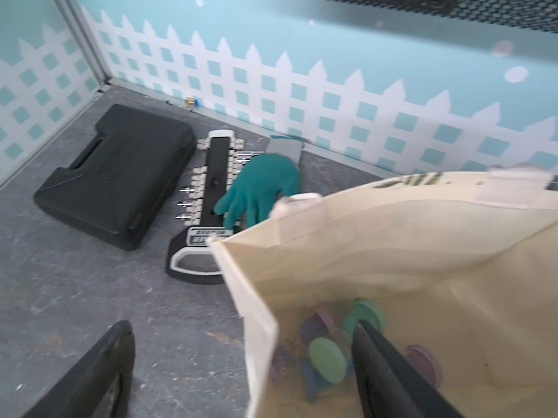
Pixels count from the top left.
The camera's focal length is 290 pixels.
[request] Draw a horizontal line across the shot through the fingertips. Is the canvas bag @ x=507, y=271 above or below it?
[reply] above
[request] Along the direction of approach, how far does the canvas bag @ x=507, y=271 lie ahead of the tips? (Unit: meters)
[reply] 0.16 m
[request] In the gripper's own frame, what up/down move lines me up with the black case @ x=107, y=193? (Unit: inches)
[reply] 5 in down
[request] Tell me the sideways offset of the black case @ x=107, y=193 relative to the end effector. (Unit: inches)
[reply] 9 in left
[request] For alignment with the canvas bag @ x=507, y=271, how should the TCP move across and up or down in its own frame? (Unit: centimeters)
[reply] 26 cm right, 12 cm down
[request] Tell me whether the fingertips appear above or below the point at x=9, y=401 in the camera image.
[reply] above
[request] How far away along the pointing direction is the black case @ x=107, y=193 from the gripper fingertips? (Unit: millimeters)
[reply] 342 mm
